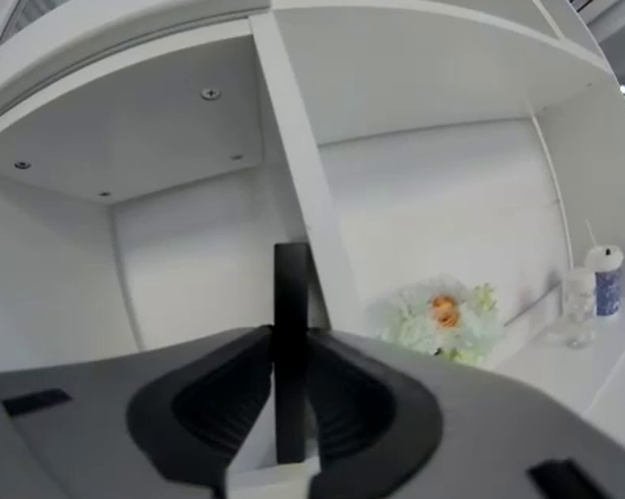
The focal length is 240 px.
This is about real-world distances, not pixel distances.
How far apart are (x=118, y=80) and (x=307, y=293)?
163mm

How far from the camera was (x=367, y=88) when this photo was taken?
0.674 feet

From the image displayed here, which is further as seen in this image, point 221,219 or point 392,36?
point 221,219

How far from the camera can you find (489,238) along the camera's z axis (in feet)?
1.313

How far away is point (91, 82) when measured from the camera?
8.0 cm

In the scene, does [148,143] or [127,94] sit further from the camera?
[148,143]

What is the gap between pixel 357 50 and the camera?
0.475ft

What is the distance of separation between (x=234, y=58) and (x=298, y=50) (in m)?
0.053

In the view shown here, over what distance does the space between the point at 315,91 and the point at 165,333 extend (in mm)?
380

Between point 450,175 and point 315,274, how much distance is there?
0.393m

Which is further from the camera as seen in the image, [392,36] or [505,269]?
[505,269]

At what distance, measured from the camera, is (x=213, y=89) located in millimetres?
130

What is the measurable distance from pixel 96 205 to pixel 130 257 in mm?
92

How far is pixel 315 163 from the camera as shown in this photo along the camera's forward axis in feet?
0.326

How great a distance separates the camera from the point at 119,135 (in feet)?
0.459

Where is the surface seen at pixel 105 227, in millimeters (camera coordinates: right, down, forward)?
(-298, -21, 270)

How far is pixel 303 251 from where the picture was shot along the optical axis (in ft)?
0.368

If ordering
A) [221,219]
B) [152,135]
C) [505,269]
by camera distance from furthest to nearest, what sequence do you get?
[505,269] > [221,219] > [152,135]

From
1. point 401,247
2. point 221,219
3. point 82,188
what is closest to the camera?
point 82,188

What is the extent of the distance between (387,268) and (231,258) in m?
0.237

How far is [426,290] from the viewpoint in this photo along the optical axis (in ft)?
0.925

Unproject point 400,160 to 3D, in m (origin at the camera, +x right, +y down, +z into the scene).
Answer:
(0.150, -0.146, 0.366)

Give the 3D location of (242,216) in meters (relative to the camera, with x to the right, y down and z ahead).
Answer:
(-0.102, -0.046, 0.328)
